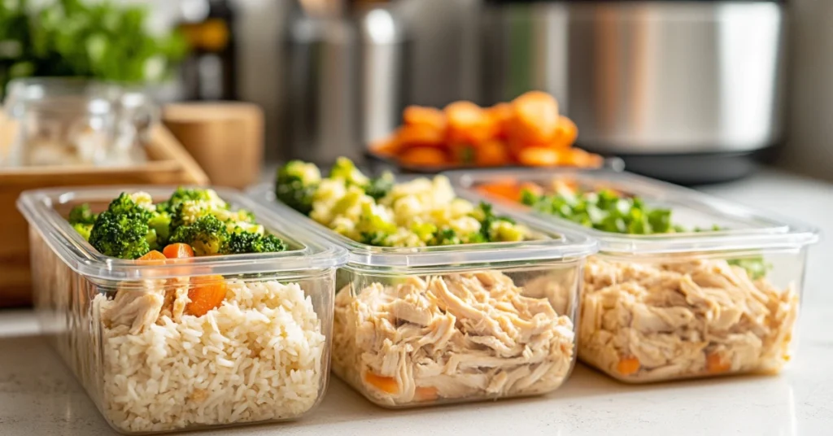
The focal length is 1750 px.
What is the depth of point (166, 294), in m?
0.764
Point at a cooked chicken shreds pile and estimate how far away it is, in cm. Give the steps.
Location: (449, 339)
Edges: (334, 337), (573, 341)
Size in pixels = sqrt((573 - 334)**2 + (341 - 337)**2) = 239 px
True size ~ 10.9 cm
Distance = focal length * true size / size in pixels = 1750 * 10.9 / 239 = 79.8 cm
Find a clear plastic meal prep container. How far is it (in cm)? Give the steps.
Location: (679, 282)
Edges: (449, 175), (794, 325)
Size in pixels = sqrt((794 - 449)**2 + (325 - 175)**2) = 376 px
True size ~ 18.3 cm
Distance = focal length * true size / size in pixels = 1750 * 18.3 / 376 = 85.2 cm
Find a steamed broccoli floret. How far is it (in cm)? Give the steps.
Location: (124, 228)
Edges: (102, 254), (145, 203)
Size in pixels = sqrt((145 - 102)**2 + (254 - 203)**2) = 67 px
True size ~ 3.0 cm
Distance = focal length * true size / size in pixels = 1750 * 3.0 / 67 = 78.4 cm
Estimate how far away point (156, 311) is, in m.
0.758
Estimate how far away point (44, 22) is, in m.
1.244
